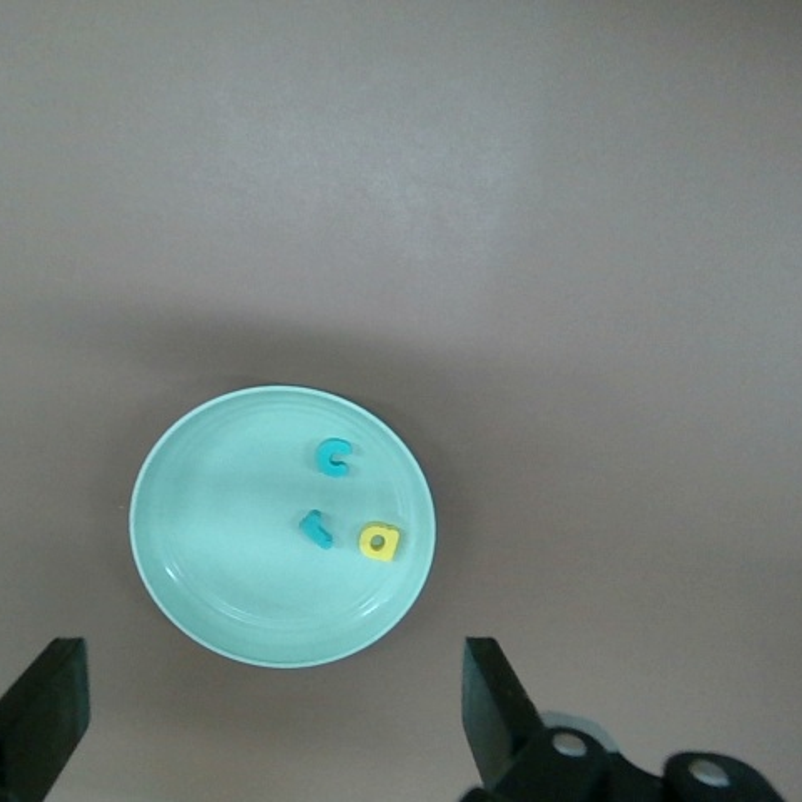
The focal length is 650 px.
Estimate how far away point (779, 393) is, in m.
0.416
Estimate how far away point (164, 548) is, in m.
0.438
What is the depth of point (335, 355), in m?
0.417
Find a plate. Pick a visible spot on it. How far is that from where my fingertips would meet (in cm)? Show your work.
Where the fingertips would meet: pixel (276, 653), depth ≈ 16.4 cm
Plate: pixel (284, 510), depth ≈ 43.9 cm
Ahead = object depth - fingertip depth = 43.9 - 16.4 = 27.5 cm
Right of the fingertips ≈ -1.2 cm
Down from the fingertips ≈ 0.7 cm
Straight-line distance = sqrt(ahead^2 + right^2 + down^2) = sqrt(27.5^2 + (-1.2)^2 + 0.7^2) = 27.5 cm
